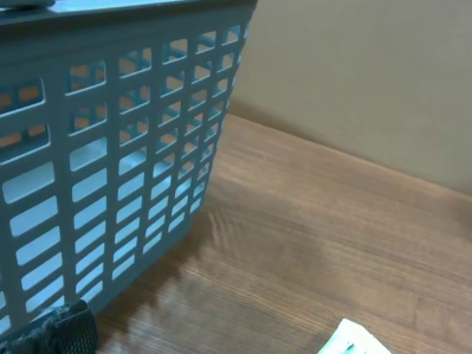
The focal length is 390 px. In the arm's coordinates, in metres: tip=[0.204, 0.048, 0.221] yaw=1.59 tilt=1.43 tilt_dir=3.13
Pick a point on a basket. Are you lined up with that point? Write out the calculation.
Basket: at (70, 90)
Spot straight below the gripper: below the image
Error right in the image ≈ -0.109 m
Error up in the image ≈ 0.124 m
Image right, in the arm's axes = (cos(yaw), sin(yaw)) = (cos(1.59), sin(1.59)) = (-0.019, 1.000)
Image up, in the arm's axes = (-sin(yaw), cos(yaw)) = (-1.000, -0.019)
Move = error right × image right + error up × image up = -0.109 × (-0.019, 1.000) + 0.124 × (-1.000, -0.019) = (-0.122, -0.111) m
Goal = tip + move = (0.204, 0.048) + (-0.122, -0.111) = (0.082, -0.063) m
Distance to move = √((-0.122)² + (-0.111)²) = 0.165 m
Lined up (within 0.02 m)? 0.165 ≥ 0.02, so no
